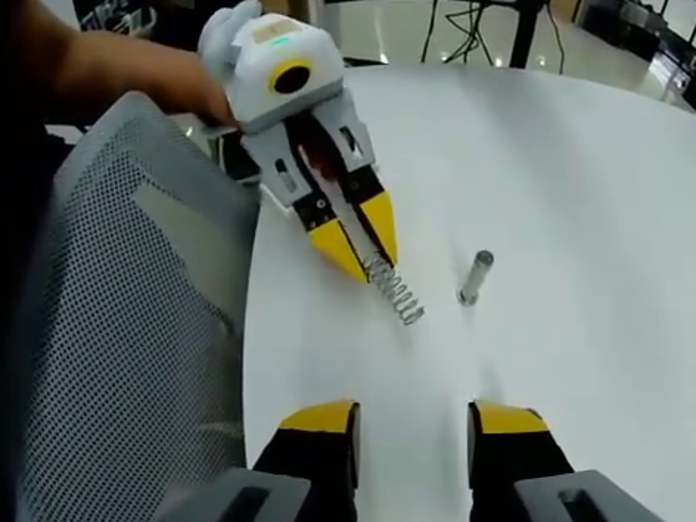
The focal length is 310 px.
Prompt: I want the one farther from the camera, the spot at (454, 254) or the spot at (319, 71). Reply in plain English.
Response: Of the spot at (454, 254) and the spot at (319, 71), the one with the larger depth is the spot at (454, 254).

Prompt: Is the gap between the camera and the spot at (444, 34) smaller than 300cm? (yes/no)
Response: Yes.

Prompt: Camera distance of the spot at (347, 165)? Round it. Reply in plain English.
Response: The z-distance from the camera to the spot at (347, 165) is 20cm.

Prompt: Give me the depth of the spot at (419, 484). Round it. Reply in plain English.
Response: In camera coordinates, the spot at (419, 484) has a depth of 16cm.

Prompt: Measure how far the spot at (571, 366) and the spot at (319, 71) are from each other. Round it. Reply in plain English.
Response: Taking depth into account, the spot at (571, 366) and the spot at (319, 71) are 26cm apart.

Prompt: Measure how far the spot at (419, 484) and the spot at (347, 165) are from each other. Round it. Reply in plain English.
Response: Going straight from the spot at (419, 484) to the spot at (347, 165) covers 21cm.

